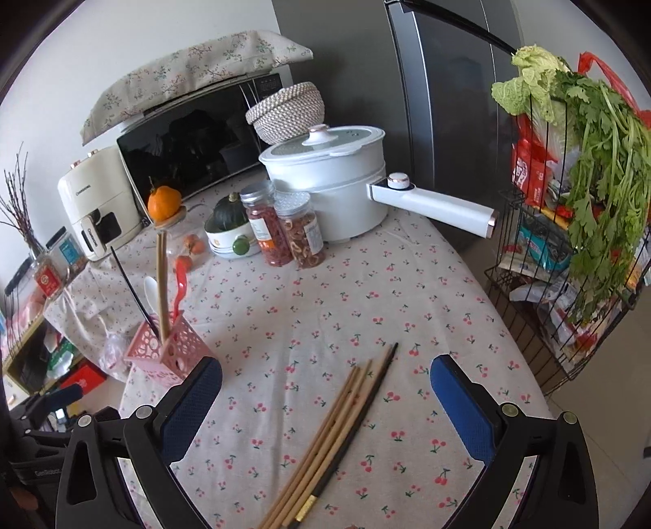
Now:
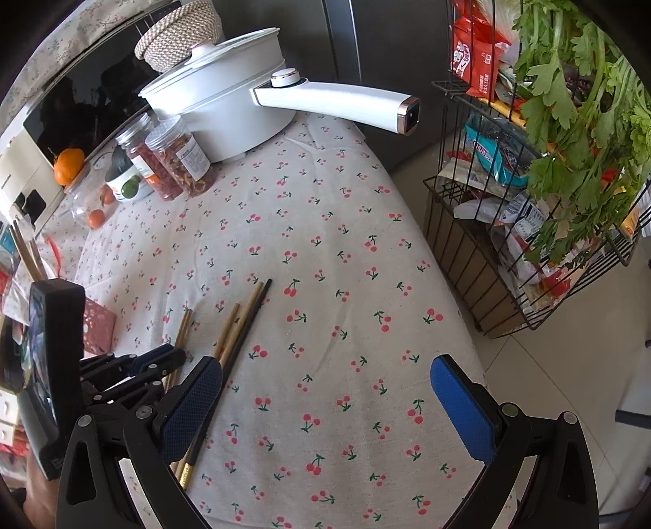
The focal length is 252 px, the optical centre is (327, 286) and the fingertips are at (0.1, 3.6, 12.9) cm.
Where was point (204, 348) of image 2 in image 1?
[337, 394]
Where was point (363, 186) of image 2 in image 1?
[454, 276]
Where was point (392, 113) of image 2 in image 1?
[483, 223]
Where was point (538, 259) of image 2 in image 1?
[573, 322]
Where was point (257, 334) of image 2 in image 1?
[391, 383]
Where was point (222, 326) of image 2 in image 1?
[356, 378]
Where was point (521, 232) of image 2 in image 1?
[561, 305]
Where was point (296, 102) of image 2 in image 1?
[407, 204]
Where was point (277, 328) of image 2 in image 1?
[406, 379]
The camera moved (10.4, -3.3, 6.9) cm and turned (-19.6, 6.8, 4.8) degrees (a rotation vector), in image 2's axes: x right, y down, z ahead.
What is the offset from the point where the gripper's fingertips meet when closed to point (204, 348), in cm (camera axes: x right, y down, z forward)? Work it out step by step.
Match in image 1: (337, 394)
Lens distortion: too large to triangulate
Depth ≈ 21.6 cm
Right of the camera ≈ -11.8 cm
Down from the camera ≈ 5.9 cm
From the fingertips = (right, down, depth) - fingertips = (-11.8, 5.9, 21.6) - (0.1, 3.6, 12.9) = (-11.9, 2.3, 8.7) cm
Would closing now pinch that exact spot? no
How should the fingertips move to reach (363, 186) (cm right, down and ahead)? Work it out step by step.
Match in image 1: (454, 276)
Lens distortion: too large to triangulate
Depth ≈ 26.8 cm
Right of the camera ≈ 4.0 cm
Down from the camera ≈ -11.4 cm
From the fingertips = (right, down, depth) - fingertips = (4.0, -11.4, 26.8) - (0.1, 3.6, 12.9) = (3.9, -15.0, 13.9) cm
Would closing now pinch that exact spot? no
